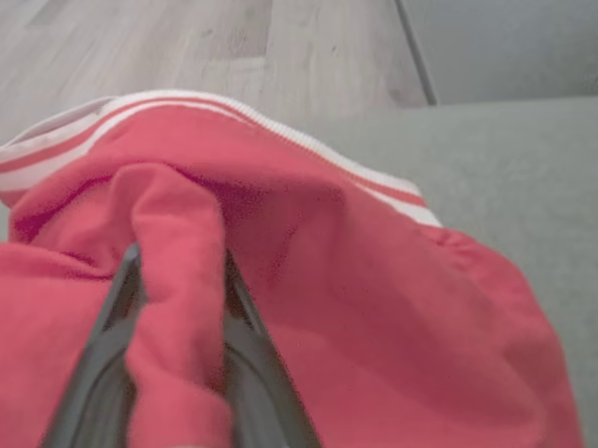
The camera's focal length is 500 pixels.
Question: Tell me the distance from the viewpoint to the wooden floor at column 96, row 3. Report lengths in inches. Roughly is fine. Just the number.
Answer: 55

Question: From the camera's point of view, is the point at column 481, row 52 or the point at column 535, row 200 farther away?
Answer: point at column 481, row 52

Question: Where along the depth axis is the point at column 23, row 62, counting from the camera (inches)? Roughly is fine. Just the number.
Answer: 46

